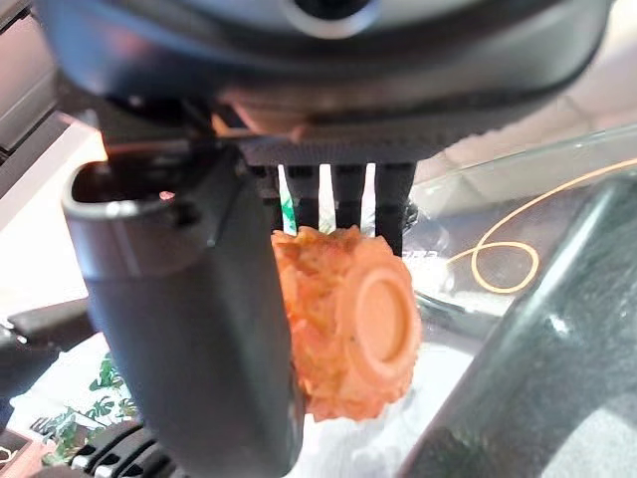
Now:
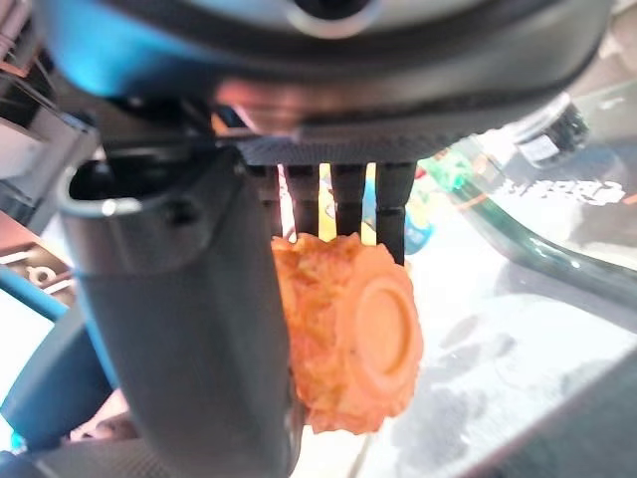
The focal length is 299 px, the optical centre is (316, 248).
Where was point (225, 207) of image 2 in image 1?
on the gripper
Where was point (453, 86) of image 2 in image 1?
on the gripper
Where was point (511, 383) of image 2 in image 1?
[381, 439]
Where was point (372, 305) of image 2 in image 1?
moved
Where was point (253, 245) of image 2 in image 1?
on the gripper
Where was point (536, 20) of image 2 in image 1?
on the gripper
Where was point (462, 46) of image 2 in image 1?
on the gripper
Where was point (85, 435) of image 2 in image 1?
out of view
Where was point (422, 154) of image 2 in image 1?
on the gripper
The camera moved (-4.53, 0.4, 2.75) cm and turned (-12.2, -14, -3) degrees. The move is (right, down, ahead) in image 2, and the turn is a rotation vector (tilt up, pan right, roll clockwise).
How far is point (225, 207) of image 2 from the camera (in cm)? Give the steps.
In image 1: it moves with the camera, so can't triangulate
Estimated depth ≈ 5.2 cm
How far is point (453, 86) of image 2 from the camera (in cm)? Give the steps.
In image 1: it moves with the camera, so can't triangulate
Estimated depth ≈ 4.7 cm
